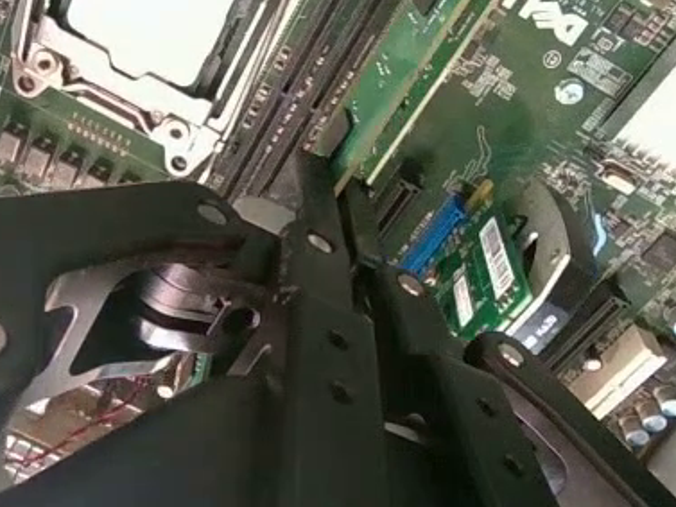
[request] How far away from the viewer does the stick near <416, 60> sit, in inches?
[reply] 6.1
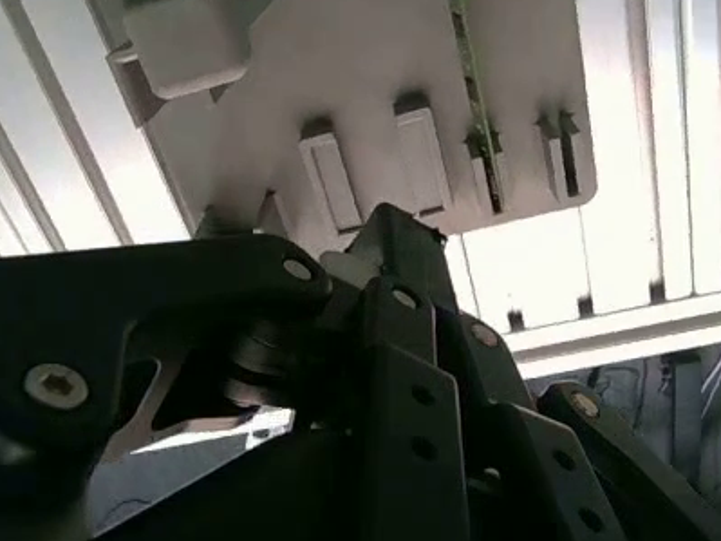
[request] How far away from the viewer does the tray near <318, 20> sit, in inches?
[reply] 12.9
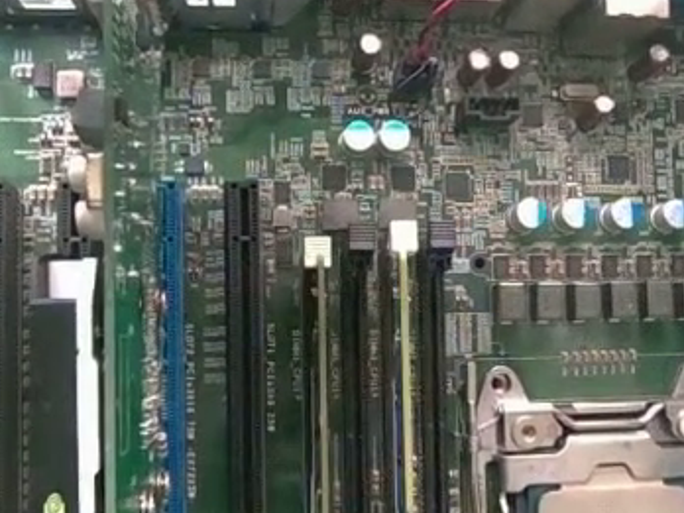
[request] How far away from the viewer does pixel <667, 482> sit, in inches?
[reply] 8.1
